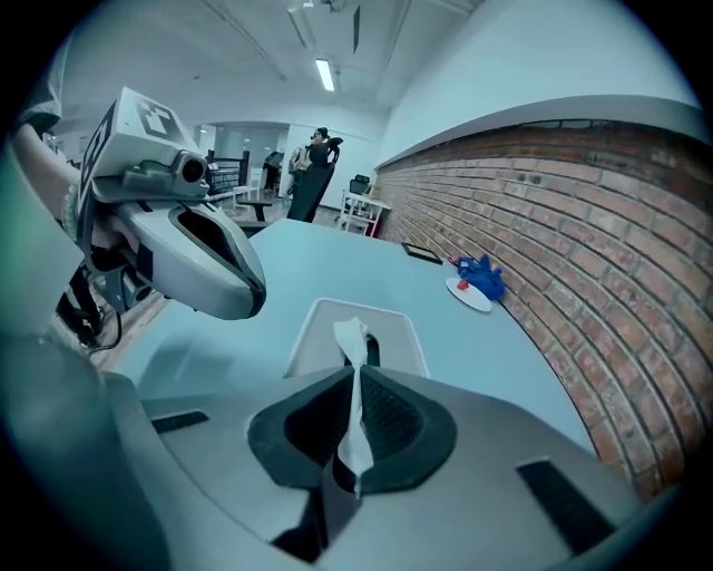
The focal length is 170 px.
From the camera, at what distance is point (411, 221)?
139.5cm

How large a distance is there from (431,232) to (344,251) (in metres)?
0.804

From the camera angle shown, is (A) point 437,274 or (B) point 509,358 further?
(A) point 437,274

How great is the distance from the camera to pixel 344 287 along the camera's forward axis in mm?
323

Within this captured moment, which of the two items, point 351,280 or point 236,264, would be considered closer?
point 236,264

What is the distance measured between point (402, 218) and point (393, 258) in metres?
1.280

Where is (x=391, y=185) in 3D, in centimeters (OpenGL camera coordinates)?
(48.7, 149.6, -233.7)

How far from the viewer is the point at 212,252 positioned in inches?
3.12

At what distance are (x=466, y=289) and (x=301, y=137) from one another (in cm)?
498.8

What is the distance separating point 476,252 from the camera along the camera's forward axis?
638 mm

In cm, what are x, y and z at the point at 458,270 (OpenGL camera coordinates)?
(39.0, 5.2, -60.9)

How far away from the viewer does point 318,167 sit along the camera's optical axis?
2.780 ft

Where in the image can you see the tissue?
[355, 407]

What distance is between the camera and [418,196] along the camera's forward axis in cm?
132.9

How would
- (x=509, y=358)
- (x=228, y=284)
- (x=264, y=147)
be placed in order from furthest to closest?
(x=264, y=147) > (x=509, y=358) > (x=228, y=284)

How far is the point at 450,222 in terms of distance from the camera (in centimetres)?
84.7

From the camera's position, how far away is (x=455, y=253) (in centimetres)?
77.6

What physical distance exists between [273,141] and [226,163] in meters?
1.432
